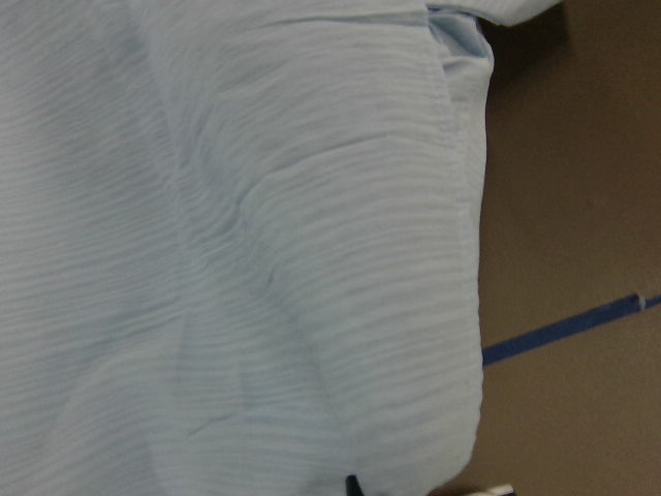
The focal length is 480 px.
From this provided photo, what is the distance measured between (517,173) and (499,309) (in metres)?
0.07

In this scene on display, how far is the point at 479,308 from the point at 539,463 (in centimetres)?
9.8

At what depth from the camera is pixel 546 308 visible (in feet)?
0.83

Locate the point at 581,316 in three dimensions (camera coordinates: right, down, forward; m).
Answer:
(0.132, 0.037, 0.252)

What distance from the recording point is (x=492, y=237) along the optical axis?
25.2cm

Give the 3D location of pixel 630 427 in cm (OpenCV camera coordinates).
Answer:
(16.2, 9.8, 25.8)

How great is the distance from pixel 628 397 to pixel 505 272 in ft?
0.31

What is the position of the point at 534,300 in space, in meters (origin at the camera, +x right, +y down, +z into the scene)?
(0.108, 0.029, 0.255)

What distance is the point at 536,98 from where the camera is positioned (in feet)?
0.77

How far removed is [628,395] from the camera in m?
0.25

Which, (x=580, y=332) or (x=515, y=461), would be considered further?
(x=515, y=461)

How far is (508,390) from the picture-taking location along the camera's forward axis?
267mm

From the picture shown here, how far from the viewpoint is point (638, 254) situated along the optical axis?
0.789 ft

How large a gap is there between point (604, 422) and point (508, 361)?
61mm

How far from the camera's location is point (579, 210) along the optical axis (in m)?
0.24

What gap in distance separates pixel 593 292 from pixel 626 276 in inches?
0.69

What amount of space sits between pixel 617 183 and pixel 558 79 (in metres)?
0.06

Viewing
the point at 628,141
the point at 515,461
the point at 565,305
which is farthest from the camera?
the point at 515,461

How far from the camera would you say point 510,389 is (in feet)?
0.87

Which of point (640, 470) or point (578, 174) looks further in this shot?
point (640, 470)

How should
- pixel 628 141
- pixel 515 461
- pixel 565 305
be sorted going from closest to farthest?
pixel 628 141, pixel 565 305, pixel 515 461

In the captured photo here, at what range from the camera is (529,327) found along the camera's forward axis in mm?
258

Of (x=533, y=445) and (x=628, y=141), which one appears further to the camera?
(x=533, y=445)
